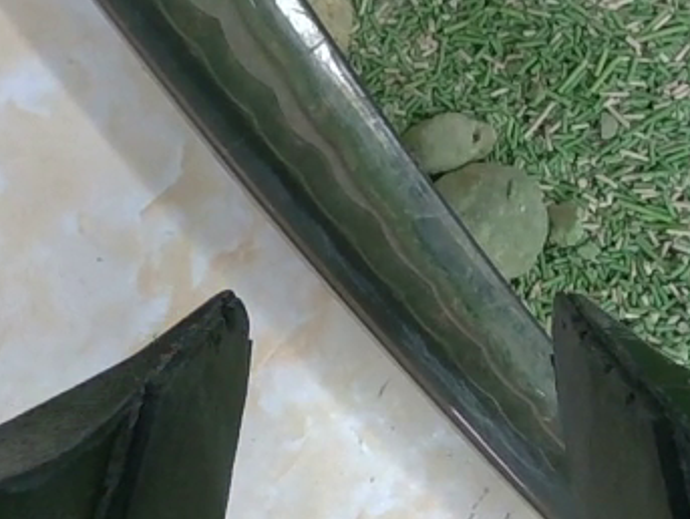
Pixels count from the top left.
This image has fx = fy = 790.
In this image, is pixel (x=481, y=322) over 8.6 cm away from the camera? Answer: Yes
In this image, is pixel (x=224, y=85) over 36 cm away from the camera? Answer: No
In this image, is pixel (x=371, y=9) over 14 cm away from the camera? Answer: Yes
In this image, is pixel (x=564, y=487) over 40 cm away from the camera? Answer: No
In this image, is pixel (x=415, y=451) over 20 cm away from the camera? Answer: Yes
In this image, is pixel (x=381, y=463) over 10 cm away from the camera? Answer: Yes
